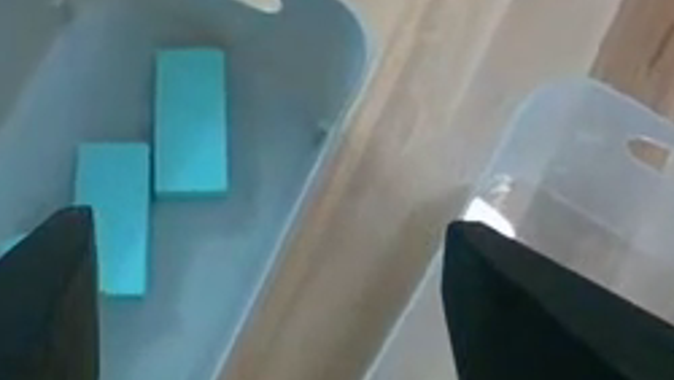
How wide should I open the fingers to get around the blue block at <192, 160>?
I'd say 2.9 centimeters.
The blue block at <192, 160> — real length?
It's 6.1 centimeters long.
